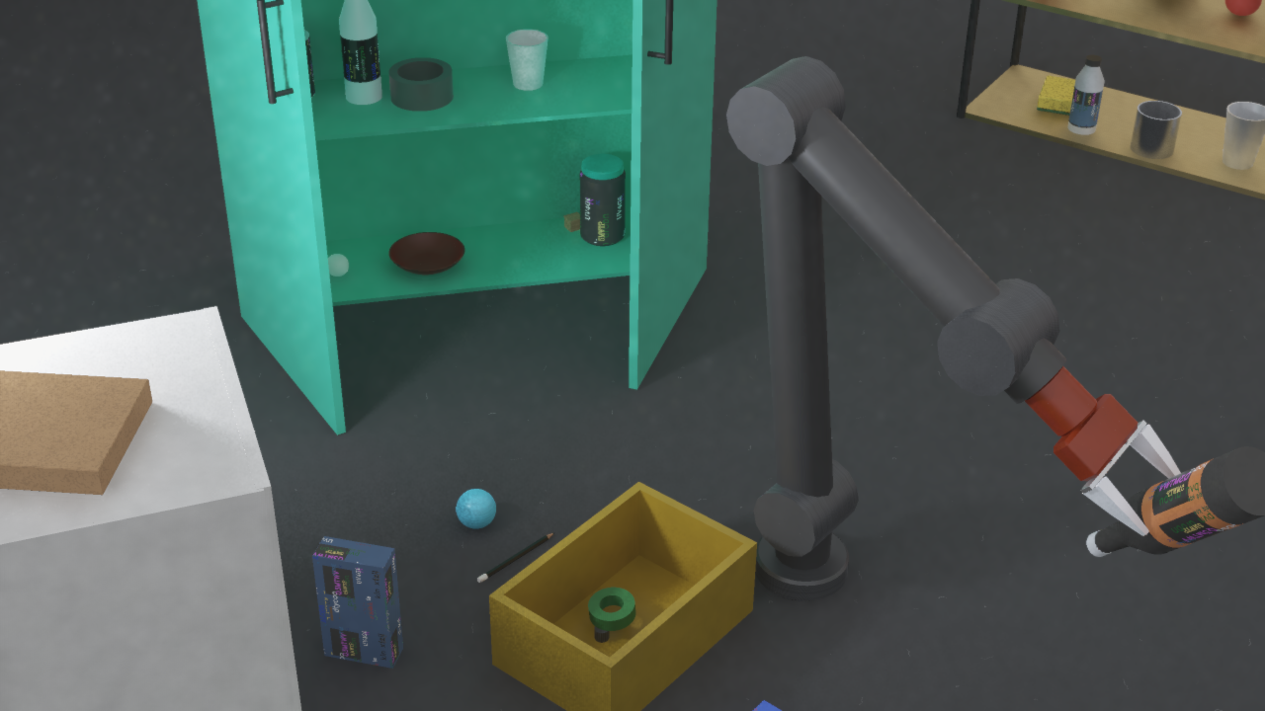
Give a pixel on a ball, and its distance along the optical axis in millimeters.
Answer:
(475, 509), 2458 millimeters

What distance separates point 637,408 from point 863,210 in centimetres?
81.4

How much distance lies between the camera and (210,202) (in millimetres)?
3262

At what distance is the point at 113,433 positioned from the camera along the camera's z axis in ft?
5.276

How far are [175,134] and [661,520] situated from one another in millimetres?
1606

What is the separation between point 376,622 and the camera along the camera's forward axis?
7.285ft

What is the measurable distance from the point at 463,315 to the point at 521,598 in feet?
2.689

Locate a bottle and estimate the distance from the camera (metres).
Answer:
(1192, 506), 1.891 metres

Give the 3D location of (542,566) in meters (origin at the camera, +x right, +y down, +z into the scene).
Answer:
(-0.117, 0.272, 2.251)

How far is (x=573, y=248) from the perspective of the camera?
10.249 ft

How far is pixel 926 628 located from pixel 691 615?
340 millimetres

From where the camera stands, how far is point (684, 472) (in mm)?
2605

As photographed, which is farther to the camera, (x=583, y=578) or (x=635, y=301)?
(x=635, y=301)

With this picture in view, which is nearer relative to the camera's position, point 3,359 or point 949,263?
point 3,359

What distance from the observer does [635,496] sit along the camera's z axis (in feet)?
7.798

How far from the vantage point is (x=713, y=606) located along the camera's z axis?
225.8cm

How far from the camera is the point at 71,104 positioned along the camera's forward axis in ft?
11.794

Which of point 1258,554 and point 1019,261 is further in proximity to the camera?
point 1019,261

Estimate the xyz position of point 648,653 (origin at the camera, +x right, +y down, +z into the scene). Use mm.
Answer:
(20, 369, 2163)
